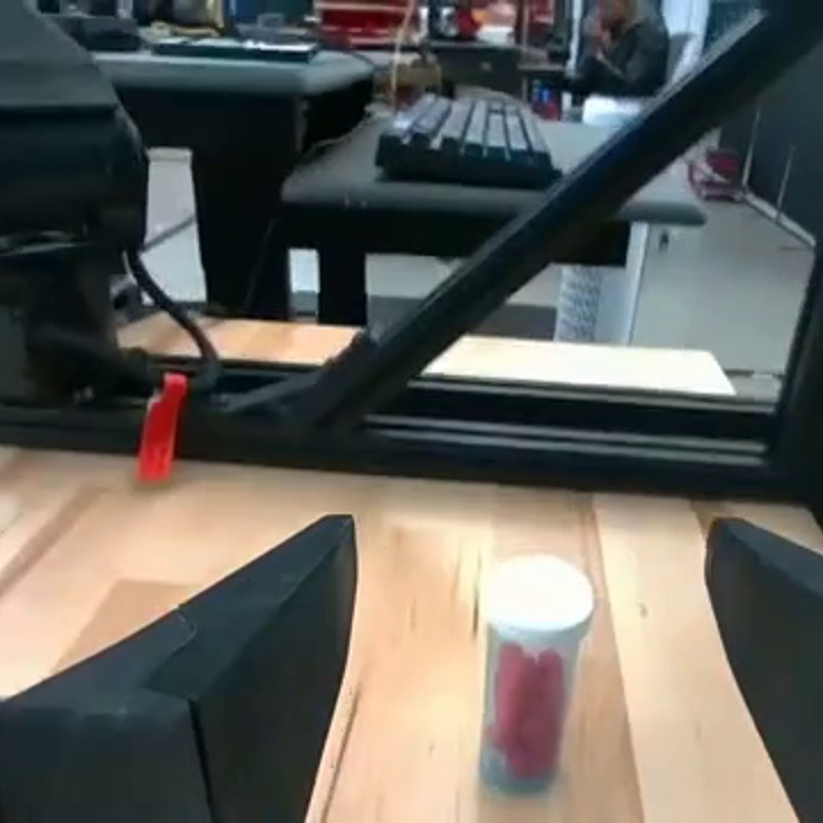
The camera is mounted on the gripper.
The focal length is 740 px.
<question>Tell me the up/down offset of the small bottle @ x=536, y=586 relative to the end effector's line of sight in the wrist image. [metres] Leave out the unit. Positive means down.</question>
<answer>0.045</answer>
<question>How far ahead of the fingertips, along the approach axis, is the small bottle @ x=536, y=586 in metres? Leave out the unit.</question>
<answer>0.060</answer>
